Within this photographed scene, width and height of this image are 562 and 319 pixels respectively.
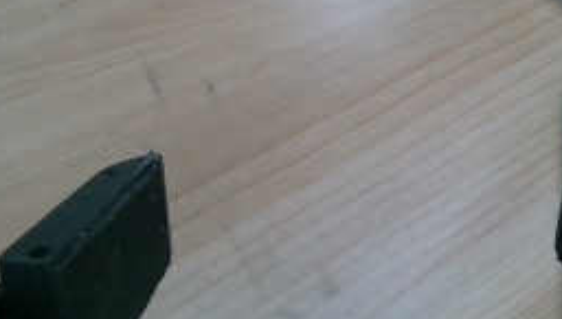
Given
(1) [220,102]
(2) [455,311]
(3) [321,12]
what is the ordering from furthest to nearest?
(3) [321,12] > (1) [220,102] > (2) [455,311]

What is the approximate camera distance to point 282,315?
157 millimetres

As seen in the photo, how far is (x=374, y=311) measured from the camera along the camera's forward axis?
0.155 meters

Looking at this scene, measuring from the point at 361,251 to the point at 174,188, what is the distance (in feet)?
0.245

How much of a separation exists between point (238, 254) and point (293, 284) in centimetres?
2.2

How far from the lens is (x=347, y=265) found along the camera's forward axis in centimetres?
16.4

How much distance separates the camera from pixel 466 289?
0.156 metres

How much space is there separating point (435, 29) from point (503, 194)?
0.296 feet

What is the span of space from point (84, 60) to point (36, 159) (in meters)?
0.055

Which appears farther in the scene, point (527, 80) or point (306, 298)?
point (527, 80)

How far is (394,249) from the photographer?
0.166 meters

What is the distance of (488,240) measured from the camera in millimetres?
164

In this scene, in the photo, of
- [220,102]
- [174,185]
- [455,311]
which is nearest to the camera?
[455,311]

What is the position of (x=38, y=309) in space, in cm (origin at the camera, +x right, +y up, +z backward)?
(-3.2, -2.0, -6.5)

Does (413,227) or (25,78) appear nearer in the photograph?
(413,227)

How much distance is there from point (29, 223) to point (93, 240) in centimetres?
12.8

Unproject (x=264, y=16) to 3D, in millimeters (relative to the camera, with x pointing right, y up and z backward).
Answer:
(-8, 71, -235)

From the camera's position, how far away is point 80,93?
21.6cm

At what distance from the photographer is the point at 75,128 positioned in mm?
205

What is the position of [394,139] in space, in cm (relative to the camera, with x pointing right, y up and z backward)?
(4.6, 0.8, -19.1)

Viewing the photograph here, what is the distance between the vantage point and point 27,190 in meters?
0.191

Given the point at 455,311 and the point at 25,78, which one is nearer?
the point at 455,311

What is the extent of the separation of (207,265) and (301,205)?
0.130 feet
